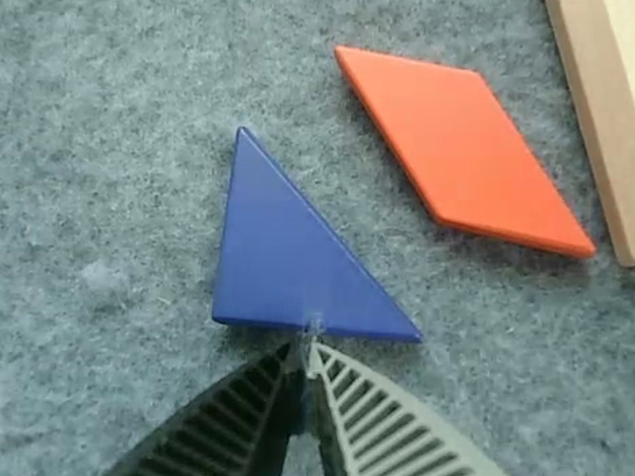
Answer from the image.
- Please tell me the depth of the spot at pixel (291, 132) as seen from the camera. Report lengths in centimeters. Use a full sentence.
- From the lens, the spot at pixel (291, 132) is about 15.1 centimeters away.
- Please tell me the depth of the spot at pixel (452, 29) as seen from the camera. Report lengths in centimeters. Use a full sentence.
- From the lens, the spot at pixel (452, 29) is about 15.1 centimeters away.
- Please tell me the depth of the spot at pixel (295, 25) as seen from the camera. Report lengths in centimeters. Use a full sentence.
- From the lens, the spot at pixel (295, 25) is about 15.6 centimeters away.
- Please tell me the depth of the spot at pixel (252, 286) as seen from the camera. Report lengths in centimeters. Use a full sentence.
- From the lens, the spot at pixel (252, 286) is about 13.3 centimeters away.
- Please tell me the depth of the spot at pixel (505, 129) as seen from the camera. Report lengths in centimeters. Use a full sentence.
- From the lens, the spot at pixel (505, 129) is about 13.5 centimeters away.
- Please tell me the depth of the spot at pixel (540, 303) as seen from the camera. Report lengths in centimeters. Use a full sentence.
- From the lens, the spot at pixel (540, 303) is about 13.5 centimeters away.
